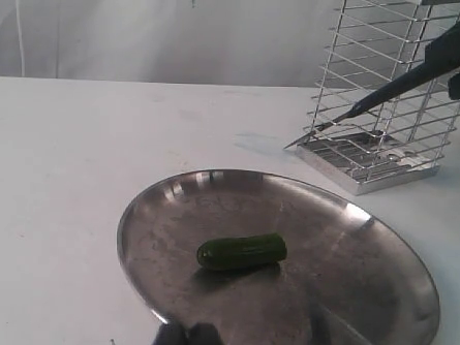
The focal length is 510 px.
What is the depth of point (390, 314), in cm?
39.1
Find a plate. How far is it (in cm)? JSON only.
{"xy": [345, 310], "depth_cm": 38.9}
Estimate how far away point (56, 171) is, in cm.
49.2
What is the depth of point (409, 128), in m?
0.713
